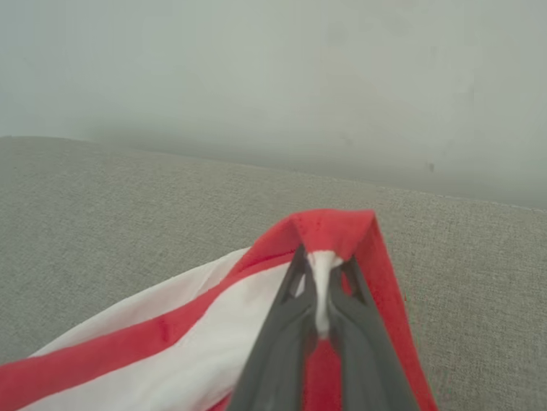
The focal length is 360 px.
deeper of the spot at pixel <485, 340> and the spot at pixel <417, 265> ... the spot at pixel <417, 265>
deeper of the spot at pixel <537, 173> and the spot at pixel <531, 403> ... the spot at pixel <537, 173>
deeper of the spot at pixel <219, 242> and the spot at pixel <77, 239> ... the spot at pixel <77, 239>
lens-to-spot at pixel <108, 2> distance ... 425 mm
line length the spot at pixel <531, 403> to the spot at pixel <77, 239> ... 286 mm
distance between the spot at pixel <417, 265> and the spot at pixel <485, 340> ... 49 mm
